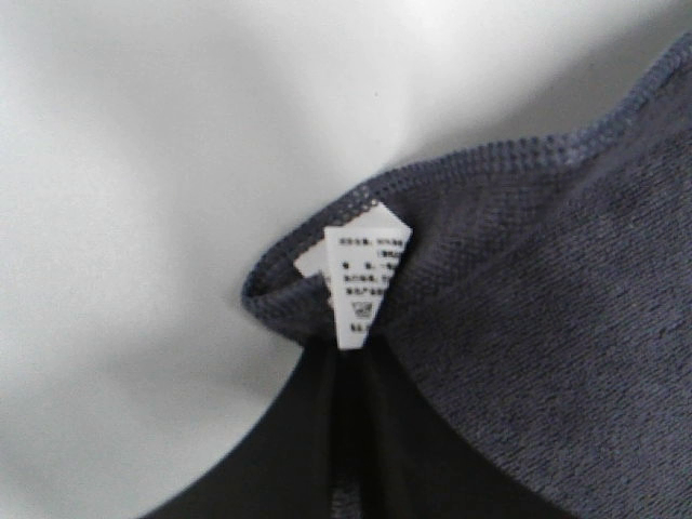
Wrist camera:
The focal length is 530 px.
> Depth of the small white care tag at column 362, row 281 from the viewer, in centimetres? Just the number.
11.4
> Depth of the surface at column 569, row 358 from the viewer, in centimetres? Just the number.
12.8
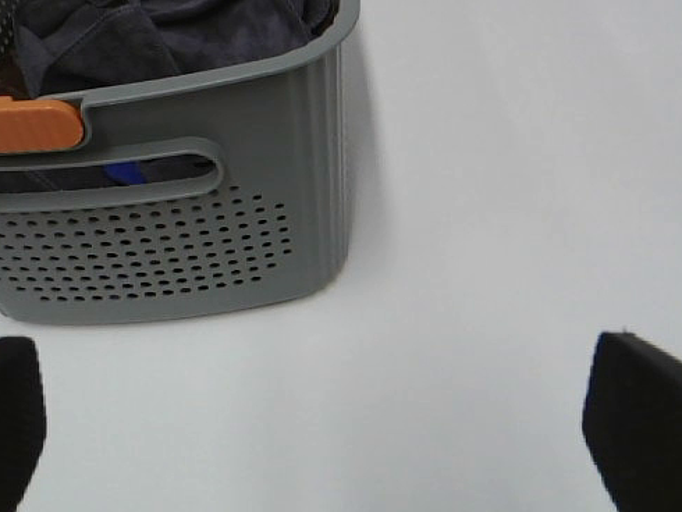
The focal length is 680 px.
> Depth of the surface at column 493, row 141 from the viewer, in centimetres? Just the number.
51.2
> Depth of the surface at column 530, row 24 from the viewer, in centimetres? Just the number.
59.8
